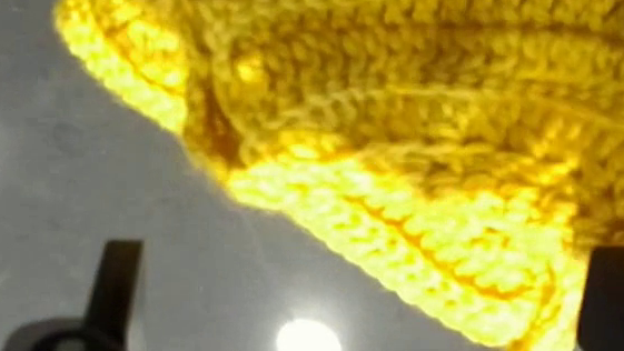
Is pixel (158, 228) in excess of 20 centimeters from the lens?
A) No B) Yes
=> B) Yes
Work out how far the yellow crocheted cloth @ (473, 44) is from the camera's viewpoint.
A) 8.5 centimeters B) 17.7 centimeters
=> B) 17.7 centimeters
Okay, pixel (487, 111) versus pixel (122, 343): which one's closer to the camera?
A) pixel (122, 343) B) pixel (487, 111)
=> A) pixel (122, 343)
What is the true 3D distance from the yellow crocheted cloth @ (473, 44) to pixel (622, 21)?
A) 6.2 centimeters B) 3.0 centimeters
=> B) 3.0 centimeters
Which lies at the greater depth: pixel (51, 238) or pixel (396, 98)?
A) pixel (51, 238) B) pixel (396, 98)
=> A) pixel (51, 238)
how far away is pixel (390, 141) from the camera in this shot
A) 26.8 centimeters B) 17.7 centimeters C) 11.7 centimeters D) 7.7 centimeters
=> B) 17.7 centimeters
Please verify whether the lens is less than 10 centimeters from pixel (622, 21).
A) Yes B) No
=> B) No
